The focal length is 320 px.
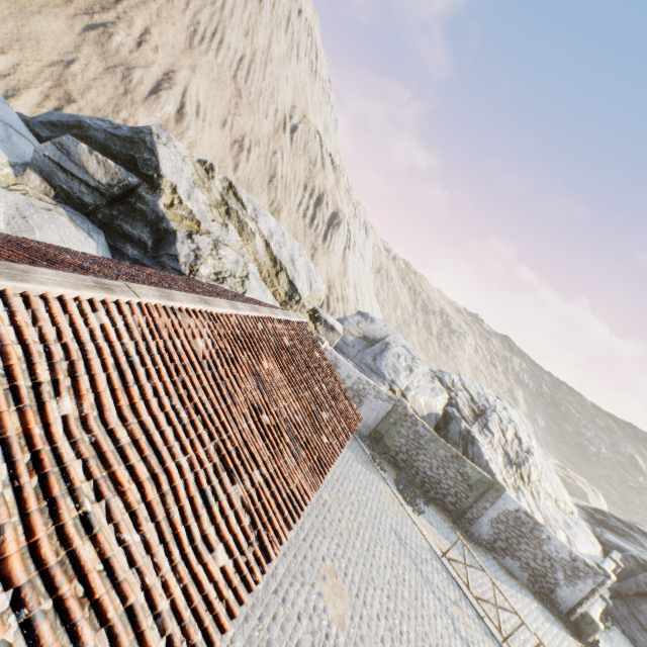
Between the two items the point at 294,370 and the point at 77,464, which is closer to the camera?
the point at 77,464

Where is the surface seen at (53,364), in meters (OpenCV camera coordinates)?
(-2.80, 0.42, 3.35)

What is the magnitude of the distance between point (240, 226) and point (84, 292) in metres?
13.9

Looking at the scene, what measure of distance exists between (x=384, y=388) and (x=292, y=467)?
1429cm

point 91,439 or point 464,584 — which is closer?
point 91,439

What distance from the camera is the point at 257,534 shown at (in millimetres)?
4449

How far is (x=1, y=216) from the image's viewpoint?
31.2 feet

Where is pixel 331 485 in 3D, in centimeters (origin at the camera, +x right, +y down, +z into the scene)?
(30, 637, 1270)

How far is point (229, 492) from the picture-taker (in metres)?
4.44

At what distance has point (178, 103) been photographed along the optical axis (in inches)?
1219

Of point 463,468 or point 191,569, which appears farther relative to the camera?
point 463,468

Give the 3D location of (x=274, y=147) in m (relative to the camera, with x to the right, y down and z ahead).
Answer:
(-6.47, -23.26, 42.66)

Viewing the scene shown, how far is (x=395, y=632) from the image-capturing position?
8.79 meters

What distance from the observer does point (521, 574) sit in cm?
1664

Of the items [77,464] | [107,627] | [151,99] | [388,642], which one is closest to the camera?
[107,627]

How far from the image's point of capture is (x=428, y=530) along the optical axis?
14727 mm

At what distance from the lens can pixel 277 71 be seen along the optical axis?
158ft

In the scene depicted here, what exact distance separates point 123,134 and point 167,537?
17906 millimetres

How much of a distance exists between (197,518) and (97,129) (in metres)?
18.4

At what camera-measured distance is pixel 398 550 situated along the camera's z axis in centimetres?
1201

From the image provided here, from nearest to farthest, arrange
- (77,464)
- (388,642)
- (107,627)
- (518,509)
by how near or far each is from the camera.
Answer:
1. (107,627)
2. (77,464)
3. (388,642)
4. (518,509)

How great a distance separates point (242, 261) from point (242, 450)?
39.7 ft

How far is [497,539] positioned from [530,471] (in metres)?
9.27
